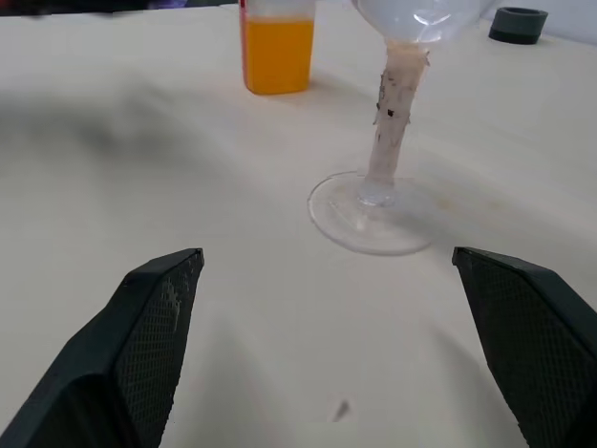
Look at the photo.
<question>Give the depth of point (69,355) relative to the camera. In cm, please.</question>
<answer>About 6 cm.</answer>
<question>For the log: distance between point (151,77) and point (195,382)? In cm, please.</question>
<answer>About 31 cm.</answer>
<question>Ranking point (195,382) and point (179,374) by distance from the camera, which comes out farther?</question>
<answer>Point (195,382).</answer>
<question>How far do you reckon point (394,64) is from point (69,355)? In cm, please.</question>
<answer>About 15 cm.</answer>
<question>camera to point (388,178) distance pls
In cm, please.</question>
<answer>About 19 cm.</answer>
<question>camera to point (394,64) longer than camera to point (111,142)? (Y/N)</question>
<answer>N.</answer>
